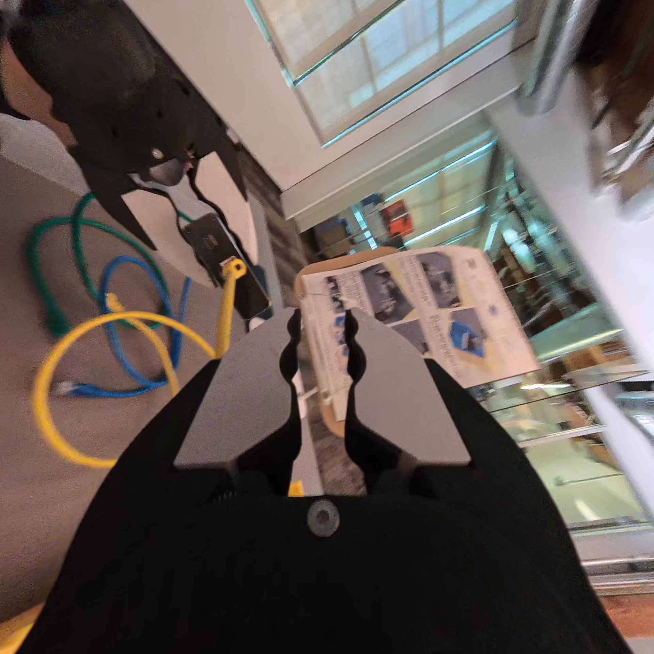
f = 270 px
Query: So how far away from us is the spot at pixel 101,338 in this picture in inches?
Result: Approximately 12.2 inches.
Query: More than 250 inches between the camera and the spot at pixel 501,94? (Y/N)
Result: N.
Query: how far away is the spot at pixel 424,75 from the camera in this shot
(Unit: inches)
Result: Approximately 111.4 inches.
